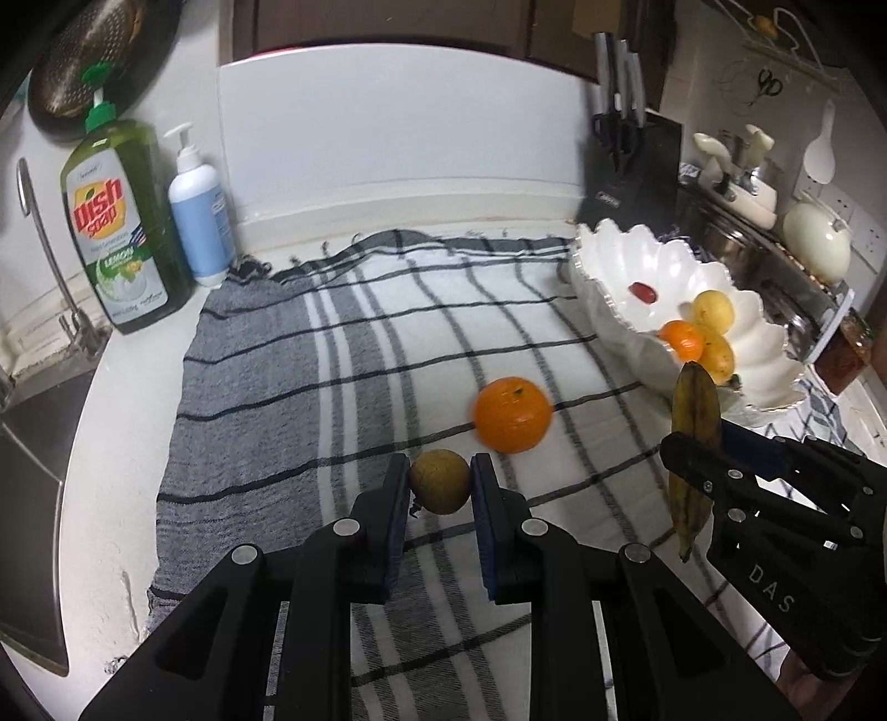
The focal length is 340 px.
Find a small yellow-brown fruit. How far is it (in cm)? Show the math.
Location: (439, 481)
Edges: (439, 448), (441, 515)
Span in pixels = sqrt((441 - 439)^2 + (515 - 448)^2) = 67 px
Physical span ≈ 2.3 cm
Depth = focal length * physical span / span in pixels = 340 * 2.3 / 67 = 11.7 cm
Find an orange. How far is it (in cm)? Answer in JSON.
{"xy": [513, 415], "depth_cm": 18.8}
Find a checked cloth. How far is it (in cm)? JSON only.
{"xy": [344, 344], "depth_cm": 26.2}
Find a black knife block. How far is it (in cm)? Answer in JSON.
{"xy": [632, 178], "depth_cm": 36.6}
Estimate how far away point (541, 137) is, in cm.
39.3
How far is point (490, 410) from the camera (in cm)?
19.3
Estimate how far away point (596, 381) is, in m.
0.256
